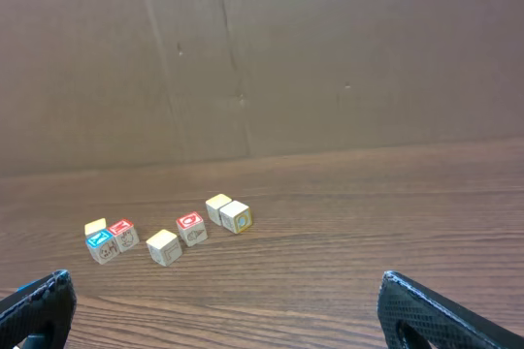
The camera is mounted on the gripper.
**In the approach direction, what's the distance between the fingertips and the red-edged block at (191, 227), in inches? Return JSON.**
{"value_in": 10.9}

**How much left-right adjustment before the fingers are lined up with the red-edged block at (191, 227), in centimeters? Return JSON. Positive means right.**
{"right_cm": -4.5}

